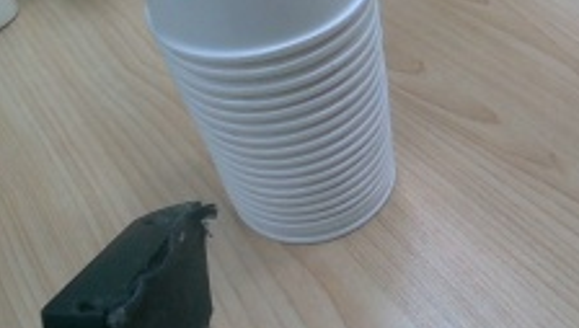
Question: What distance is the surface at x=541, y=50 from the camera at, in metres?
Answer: 0.272

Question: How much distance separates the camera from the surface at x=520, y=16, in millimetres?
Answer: 292

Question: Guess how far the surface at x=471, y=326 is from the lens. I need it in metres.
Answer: 0.187

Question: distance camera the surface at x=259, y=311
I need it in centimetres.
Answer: 21.0

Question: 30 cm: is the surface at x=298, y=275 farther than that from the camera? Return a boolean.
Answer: false

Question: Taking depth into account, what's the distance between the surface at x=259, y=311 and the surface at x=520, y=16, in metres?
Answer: 0.206

